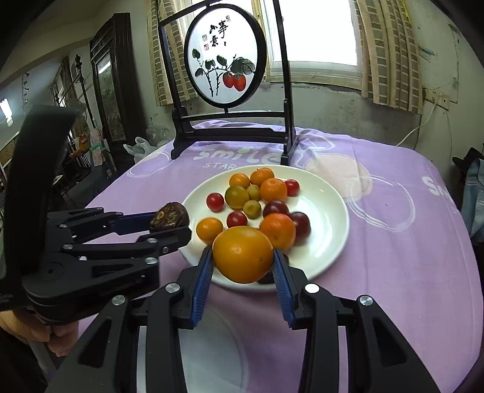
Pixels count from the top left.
**Using a camera-centered coordinate system with x forward, y left, z up, where is the tangerine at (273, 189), in metres?**
(0.291, -0.047, 0.027)

